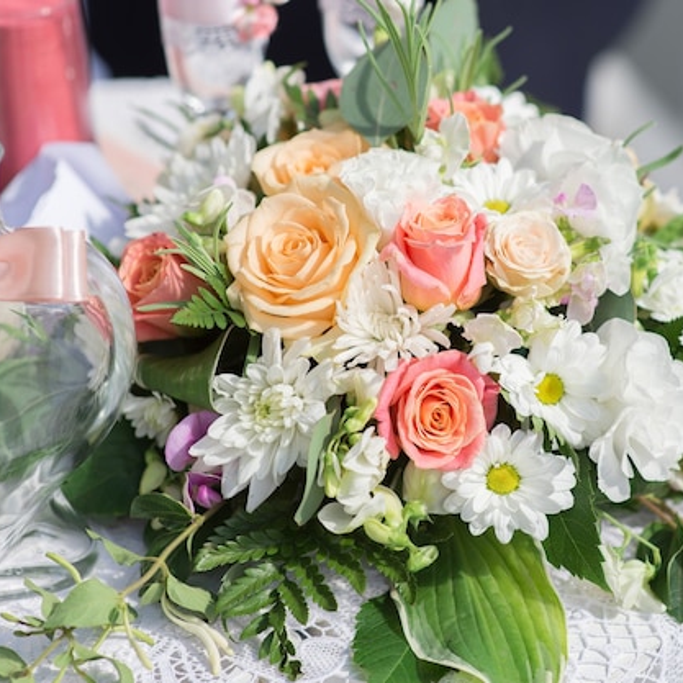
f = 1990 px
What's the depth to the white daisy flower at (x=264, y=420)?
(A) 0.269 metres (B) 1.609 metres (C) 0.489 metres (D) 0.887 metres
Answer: D
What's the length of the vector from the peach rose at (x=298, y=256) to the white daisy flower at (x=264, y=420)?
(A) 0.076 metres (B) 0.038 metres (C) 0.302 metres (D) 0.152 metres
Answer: A
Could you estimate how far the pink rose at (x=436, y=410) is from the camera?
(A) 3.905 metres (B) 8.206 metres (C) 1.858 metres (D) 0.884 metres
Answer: D
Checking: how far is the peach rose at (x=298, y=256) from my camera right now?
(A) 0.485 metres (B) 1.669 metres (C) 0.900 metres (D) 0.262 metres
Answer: C
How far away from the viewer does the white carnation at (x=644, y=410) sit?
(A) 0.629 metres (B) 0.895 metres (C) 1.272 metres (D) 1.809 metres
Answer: B
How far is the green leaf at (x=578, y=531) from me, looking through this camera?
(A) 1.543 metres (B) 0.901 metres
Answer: B
